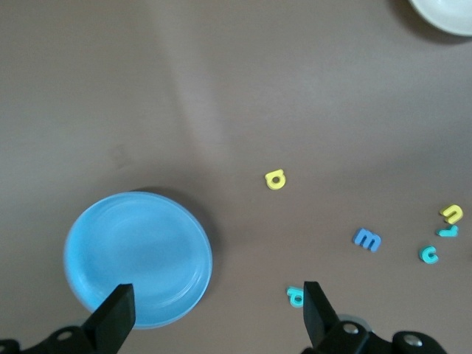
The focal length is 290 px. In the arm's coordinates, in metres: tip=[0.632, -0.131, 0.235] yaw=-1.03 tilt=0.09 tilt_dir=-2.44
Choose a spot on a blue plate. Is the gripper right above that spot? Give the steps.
Blue plate: at (140, 239)
Spot straight below the gripper: (228, 194)
Error right in the picture: about -0.125 m
Error up in the picture: about -0.061 m
Picture right, in the arm's axes = (cos(yaw), sin(yaw)) = (cos(-1.03), sin(-1.03)) = (0.515, -0.857)
Picture up, in the arm's axes = (-sin(yaw), cos(yaw)) = (0.857, 0.515)
Move = error right * picture right + error up * picture up = -0.125 * (0.515, -0.857) + (-0.061) * (0.857, 0.515) = (-0.117, 0.076) m
Goal = tip + move = (0.632, -0.131) + (-0.117, 0.076) = (0.515, -0.055) m
Length of the move = sqrt((-0.117)^2 + 0.076^2) = 0.140 m
Lined up (within 0.02 m)? 0.140 >= 0.02, so no
